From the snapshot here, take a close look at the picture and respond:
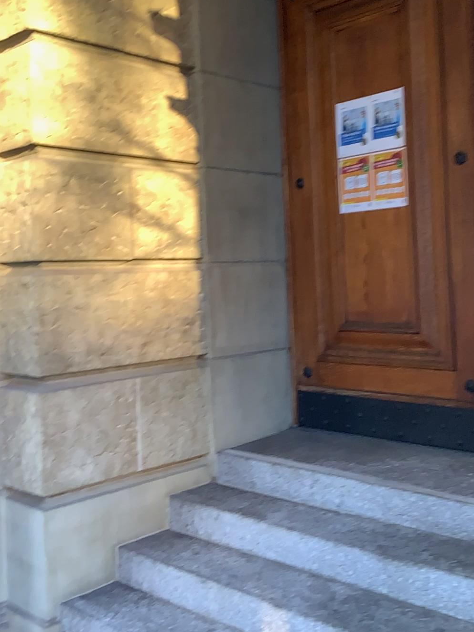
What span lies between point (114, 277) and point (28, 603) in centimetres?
150

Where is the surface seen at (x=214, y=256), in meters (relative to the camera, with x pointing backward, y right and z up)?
(-4.04, -0.12, 0.32)

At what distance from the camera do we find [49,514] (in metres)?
3.36

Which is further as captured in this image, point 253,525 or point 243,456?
point 243,456

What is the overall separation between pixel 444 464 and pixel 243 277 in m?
1.43

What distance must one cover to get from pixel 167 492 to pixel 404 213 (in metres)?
1.84

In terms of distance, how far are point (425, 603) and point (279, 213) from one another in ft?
7.65

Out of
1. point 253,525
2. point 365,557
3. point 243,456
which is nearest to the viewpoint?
point 365,557

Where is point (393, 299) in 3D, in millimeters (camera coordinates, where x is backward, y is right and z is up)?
(-3942, 810, 87)

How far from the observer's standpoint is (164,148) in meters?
3.83

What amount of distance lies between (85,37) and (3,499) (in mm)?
2179

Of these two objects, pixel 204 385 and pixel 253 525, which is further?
pixel 204 385

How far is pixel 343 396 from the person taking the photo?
13.8ft

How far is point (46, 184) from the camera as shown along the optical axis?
10.9 feet

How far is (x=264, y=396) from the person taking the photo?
14.2 ft

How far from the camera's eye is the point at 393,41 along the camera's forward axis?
12.6 feet

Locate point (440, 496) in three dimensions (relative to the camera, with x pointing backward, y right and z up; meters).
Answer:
(-3.13, 0.82, -0.72)

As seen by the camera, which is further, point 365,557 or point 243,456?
point 243,456

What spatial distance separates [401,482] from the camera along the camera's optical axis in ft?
10.9

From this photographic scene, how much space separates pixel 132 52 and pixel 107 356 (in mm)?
1504

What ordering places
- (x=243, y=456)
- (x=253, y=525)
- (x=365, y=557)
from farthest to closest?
(x=243, y=456) > (x=253, y=525) > (x=365, y=557)

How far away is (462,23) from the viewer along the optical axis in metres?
3.55

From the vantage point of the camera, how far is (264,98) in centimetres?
431
